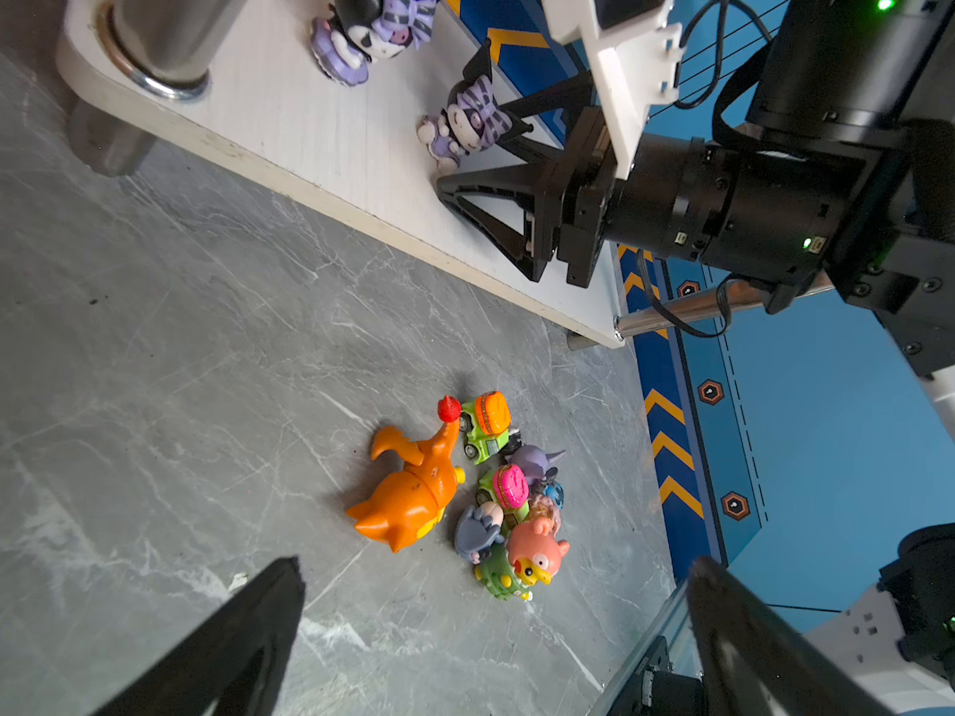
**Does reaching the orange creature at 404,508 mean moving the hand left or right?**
Left.

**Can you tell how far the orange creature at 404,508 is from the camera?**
22.1 cm.

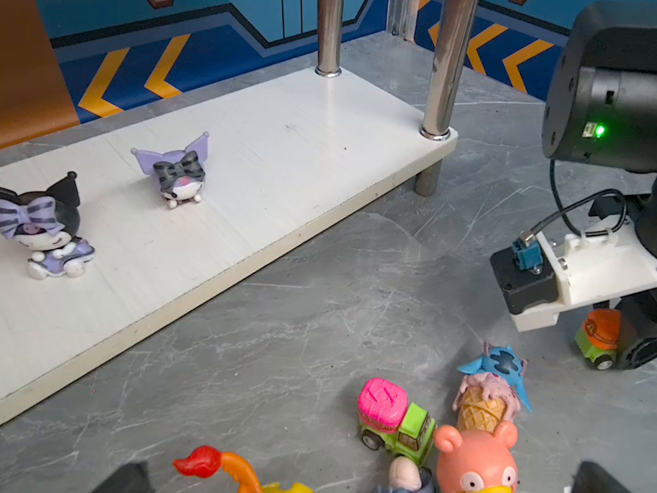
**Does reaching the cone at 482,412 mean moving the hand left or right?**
Right.

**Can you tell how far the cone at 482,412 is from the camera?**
27.0 cm.

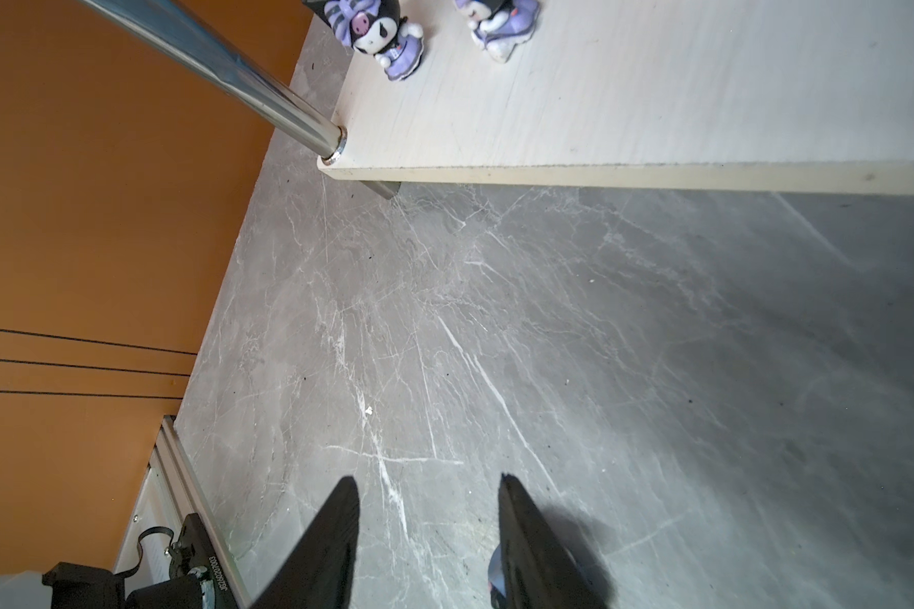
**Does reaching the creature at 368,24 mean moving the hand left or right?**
Left.

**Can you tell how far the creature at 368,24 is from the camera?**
19.3 cm.

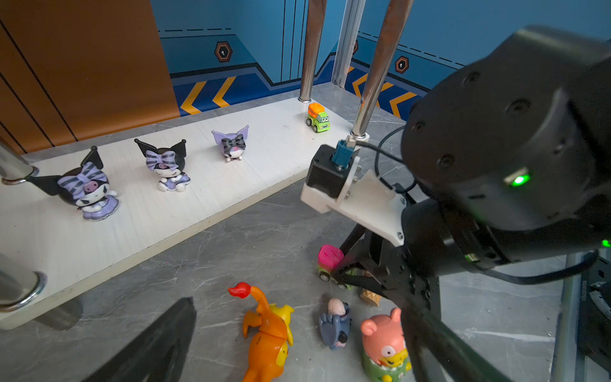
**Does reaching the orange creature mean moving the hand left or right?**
Left.

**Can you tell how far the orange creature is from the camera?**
19.4 cm.

